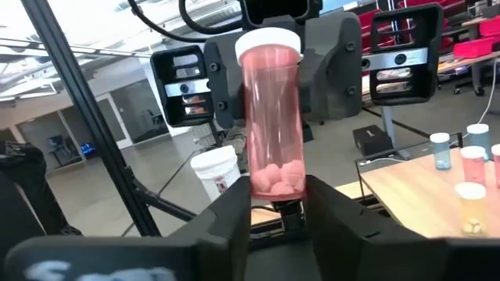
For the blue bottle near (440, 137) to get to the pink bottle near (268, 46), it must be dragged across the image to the left.
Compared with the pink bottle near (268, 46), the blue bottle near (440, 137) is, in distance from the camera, farther.
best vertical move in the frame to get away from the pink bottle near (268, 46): down
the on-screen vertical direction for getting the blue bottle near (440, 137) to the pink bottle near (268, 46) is up
